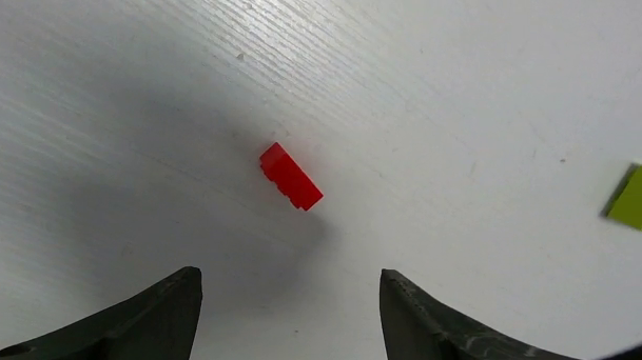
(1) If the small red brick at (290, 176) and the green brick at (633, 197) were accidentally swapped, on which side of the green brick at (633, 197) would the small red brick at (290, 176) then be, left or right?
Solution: right
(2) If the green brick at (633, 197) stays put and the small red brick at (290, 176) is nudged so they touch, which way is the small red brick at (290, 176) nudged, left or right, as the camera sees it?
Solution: right
